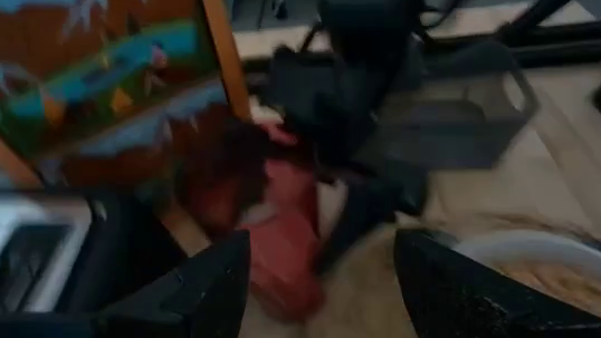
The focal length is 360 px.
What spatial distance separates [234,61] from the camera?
0.303 meters

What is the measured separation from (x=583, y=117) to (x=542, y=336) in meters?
0.515

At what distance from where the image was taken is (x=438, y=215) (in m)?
0.370

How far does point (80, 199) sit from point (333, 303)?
0.214 metres

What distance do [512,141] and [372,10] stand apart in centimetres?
22.7

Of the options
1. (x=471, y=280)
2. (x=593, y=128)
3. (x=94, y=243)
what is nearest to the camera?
(x=471, y=280)

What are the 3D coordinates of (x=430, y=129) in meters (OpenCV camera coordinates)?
(0.128, -0.038, 0.360)

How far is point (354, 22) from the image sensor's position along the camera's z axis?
24.1 cm

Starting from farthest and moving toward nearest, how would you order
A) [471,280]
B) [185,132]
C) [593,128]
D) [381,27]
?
[593,128] > [185,132] > [381,27] > [471,280]

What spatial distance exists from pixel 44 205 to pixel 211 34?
16.8 cm

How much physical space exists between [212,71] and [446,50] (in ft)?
1.218

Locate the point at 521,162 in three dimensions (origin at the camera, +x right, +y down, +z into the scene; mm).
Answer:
(250, -7, 411)

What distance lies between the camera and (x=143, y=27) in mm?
255

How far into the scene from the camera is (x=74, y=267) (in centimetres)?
16.7

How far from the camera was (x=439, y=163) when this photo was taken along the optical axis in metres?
0.393

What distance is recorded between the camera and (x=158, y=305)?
60 millimetres

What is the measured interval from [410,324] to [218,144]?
0.700 feet

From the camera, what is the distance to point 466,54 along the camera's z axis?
454 mm

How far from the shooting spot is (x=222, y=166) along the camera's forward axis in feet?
0.817

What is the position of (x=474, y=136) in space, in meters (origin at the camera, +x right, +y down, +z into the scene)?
(0.175, -0.032, 0.366)

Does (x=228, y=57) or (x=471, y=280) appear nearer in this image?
(x=471, y=280)

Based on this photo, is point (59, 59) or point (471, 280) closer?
point (471, 280)

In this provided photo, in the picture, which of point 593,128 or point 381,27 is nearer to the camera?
point 381,27
